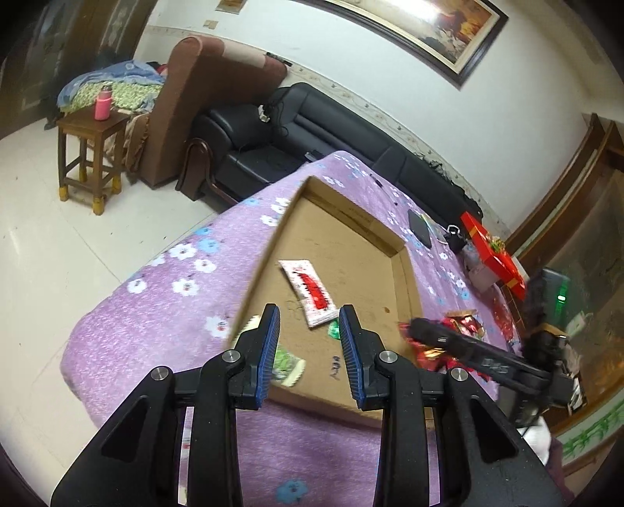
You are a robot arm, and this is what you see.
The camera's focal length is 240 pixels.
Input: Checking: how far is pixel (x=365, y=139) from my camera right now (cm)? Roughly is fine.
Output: Somewhere near 144 cm.
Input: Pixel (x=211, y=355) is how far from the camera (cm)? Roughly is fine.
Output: About 15 cm from the camera.
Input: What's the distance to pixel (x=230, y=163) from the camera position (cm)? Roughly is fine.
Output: That's 114 cm.
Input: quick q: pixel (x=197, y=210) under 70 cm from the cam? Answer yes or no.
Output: no
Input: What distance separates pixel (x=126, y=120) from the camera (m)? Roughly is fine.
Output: About 0.79 m.
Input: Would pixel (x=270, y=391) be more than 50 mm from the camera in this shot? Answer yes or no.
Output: yes
